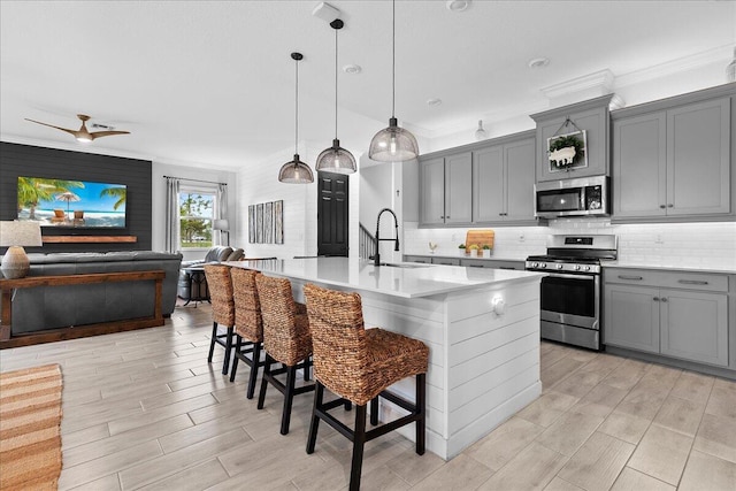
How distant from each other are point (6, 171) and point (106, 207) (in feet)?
5.09

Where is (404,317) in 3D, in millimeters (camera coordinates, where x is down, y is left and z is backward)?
(435, -217, -2182)

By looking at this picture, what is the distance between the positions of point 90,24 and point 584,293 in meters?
5.25

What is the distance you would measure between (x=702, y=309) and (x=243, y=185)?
28.6 feet

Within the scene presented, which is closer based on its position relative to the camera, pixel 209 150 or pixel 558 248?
pixel 558 248

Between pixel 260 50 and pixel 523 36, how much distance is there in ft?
7.89

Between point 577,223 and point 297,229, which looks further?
point 297,229

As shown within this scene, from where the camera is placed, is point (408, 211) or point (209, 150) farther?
point (209, 150)

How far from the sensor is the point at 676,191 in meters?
3.48

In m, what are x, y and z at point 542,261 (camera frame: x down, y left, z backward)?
(0.19, -2.01, -4.20)

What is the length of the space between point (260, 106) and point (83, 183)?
4662mm

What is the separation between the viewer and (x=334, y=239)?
703cm

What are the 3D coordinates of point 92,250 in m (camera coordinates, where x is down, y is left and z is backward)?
(0.09, 5.45, -7.19)

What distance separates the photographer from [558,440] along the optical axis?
212 centimetres

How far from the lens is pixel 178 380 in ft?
9.97

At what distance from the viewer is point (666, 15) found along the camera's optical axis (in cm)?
293

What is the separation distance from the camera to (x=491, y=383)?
7.38 ft

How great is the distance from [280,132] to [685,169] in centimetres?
547

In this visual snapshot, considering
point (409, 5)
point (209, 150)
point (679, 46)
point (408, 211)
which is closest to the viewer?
point (409, 5)

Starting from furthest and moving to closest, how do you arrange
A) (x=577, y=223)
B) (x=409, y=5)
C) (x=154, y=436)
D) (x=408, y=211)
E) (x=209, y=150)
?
(x=209, y=150), (x=408, y=211), (x=577, y=223), (x=409, y=5), (x=154, y=436)

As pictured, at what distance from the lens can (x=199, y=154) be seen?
7.89 metres

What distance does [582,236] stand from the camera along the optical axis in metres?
4.31

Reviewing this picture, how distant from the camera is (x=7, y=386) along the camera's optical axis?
285 centimetres
